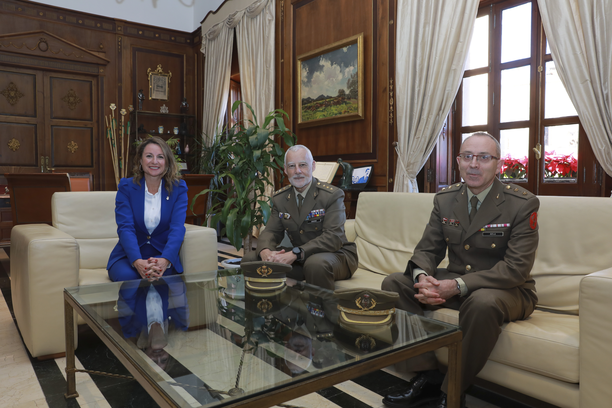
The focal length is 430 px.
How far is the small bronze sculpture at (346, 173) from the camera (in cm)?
409.0
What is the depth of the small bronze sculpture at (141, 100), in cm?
688.3
